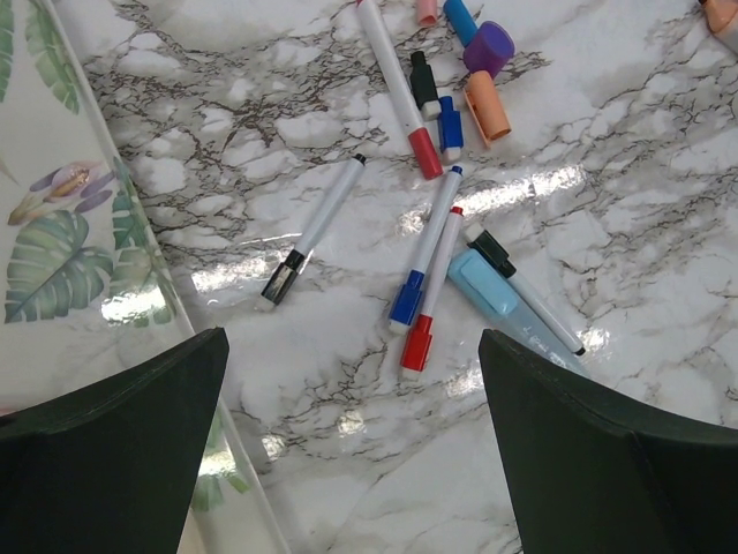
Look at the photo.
Operator: What depth does the camera see the purple cap at pixel (489, 49) at? In centimetres, please. Round it.
Robot: 26
Operator: how far apart the black cap at pixel (279, 284) and the purple cap at pixel (489, 49)
In centimetres, please. Round it.
Robot: 19
Operator: Camera distance of the black cap at pixel (279, 284)? In centimetres, please. Round it.
Robot: 26
Operator: distance from camera to the small blue cap at pixel (450, 125)? In centimetres, please. Round it.
Robot: 28
Operator: Based on this photo, what's the distance between the red cap at pixel (416, 344) and the orange cap at pixel (488, 105)? In centimetres, please. Round it.
Robot: 15
Operator: Please verify whether the lens is less than 20cm from the orange cap at pixel (488, 105).
Robot: no
Operator: Relative to the camera, is pixel (533, 155) nearer than pixel (170, 498)?
Robot: no
Operator: Along the viewing direction, how far away is the red cap at pixel (416, 344)? In centimetres, please. Round it.
Robot: 27
